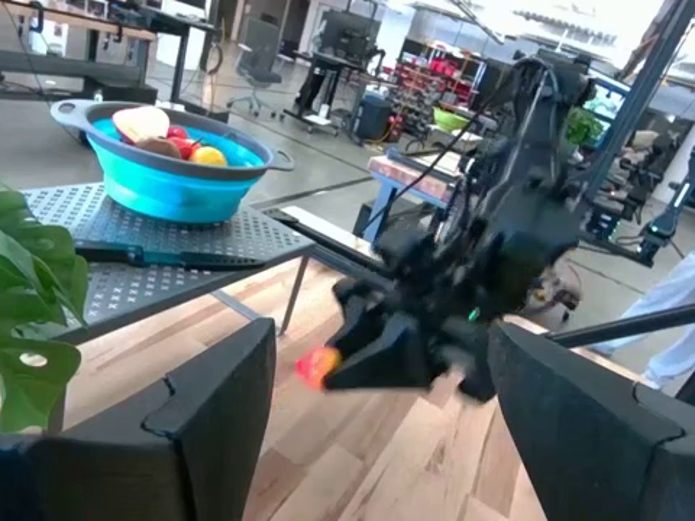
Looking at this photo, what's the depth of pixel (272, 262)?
About 47.9 cm.

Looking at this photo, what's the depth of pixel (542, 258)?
About 34.9 cm.

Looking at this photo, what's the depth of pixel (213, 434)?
About 6.8 cm.

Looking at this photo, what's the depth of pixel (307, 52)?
About 521.0 cm.

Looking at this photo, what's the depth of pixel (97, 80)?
About 327.5 cm.

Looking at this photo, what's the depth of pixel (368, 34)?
About 498.3 cm.

